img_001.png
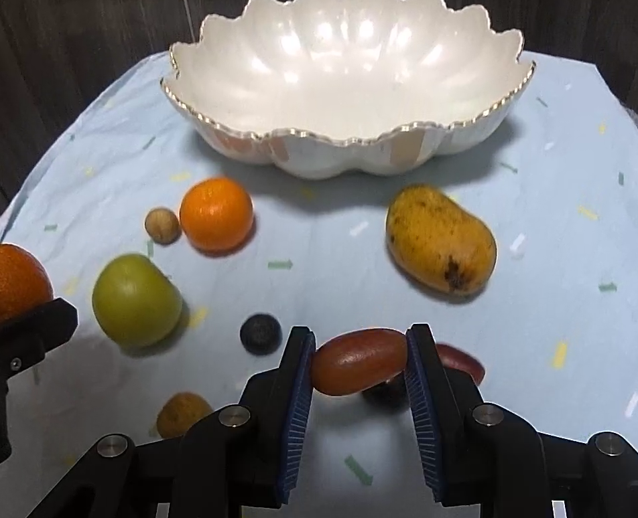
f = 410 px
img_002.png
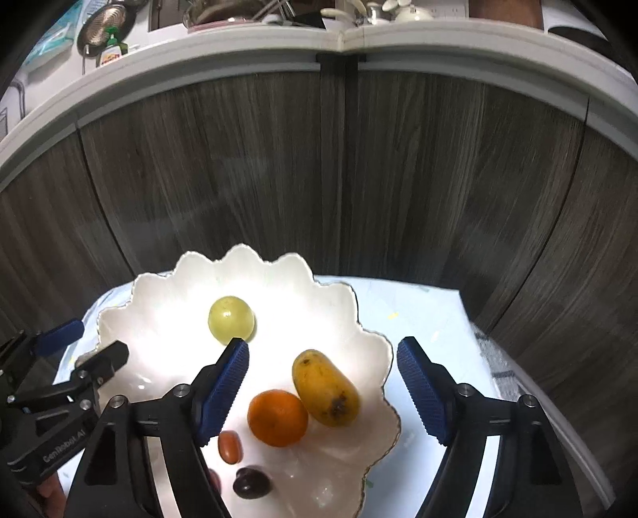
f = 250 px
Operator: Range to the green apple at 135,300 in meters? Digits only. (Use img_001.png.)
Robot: 0.181
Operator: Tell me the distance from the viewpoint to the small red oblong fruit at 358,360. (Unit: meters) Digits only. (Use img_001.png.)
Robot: 0.109
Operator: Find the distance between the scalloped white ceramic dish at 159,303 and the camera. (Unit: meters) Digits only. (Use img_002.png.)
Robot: 0.223
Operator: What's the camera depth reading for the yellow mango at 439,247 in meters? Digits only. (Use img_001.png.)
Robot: 0.192
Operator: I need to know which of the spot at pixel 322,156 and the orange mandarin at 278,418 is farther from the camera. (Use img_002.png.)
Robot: spot at pixel 322,156
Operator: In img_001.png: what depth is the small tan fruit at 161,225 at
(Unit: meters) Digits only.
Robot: 0.242
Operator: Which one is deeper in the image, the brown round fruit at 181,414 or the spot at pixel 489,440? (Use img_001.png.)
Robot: brown round fruit at 181,414
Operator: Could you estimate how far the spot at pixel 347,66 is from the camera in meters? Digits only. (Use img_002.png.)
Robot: 0.308
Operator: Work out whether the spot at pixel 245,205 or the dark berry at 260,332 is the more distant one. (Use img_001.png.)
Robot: spot at pixel 245,205
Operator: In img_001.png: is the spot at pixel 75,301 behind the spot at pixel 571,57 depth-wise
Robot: nope
